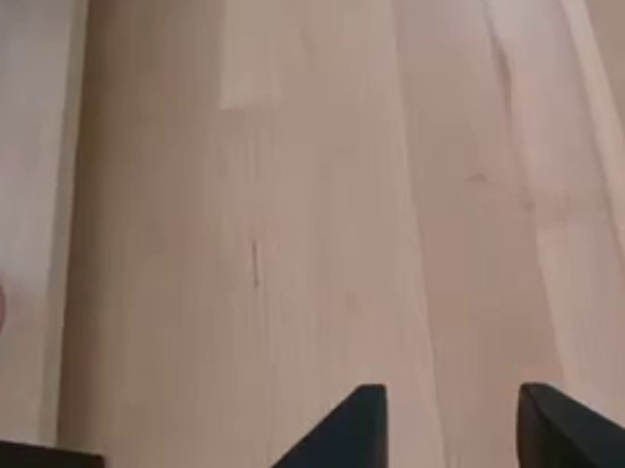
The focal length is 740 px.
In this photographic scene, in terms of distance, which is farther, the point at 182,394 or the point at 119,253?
the point at 119,253

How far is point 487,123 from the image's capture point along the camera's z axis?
0.334 metres

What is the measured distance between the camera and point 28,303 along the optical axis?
299 millimetres

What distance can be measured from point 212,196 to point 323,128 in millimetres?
62

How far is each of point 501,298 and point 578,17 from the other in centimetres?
15.4

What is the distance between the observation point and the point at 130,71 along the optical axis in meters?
0.424

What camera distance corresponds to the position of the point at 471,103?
34.3 centimetres

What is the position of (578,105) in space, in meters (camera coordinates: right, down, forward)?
(0.120, -0.058, 0.324)

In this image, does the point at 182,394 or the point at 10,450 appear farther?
the point at 182,394

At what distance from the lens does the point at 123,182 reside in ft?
1.251

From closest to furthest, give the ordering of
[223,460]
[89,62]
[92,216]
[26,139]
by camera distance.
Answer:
[223,460], [26,139], [92,216], [89,62]

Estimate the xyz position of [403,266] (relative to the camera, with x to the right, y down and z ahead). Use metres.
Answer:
(0.039, 0.014, 0.308)

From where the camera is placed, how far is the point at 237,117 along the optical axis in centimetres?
38.2

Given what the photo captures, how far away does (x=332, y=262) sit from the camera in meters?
0.320

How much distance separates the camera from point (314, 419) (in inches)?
11.22

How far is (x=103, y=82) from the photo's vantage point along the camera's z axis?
425 millimetres

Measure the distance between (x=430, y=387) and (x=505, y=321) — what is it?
0.040 metres

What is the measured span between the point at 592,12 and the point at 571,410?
12.05 inches

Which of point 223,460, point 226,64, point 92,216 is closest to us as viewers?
point 223,460

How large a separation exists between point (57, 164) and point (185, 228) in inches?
2.39

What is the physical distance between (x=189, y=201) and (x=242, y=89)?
0.069 m

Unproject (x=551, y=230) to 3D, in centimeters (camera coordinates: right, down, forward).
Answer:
(9.9, -0.1, 29.6)

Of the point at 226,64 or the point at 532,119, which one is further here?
the point at 226,64
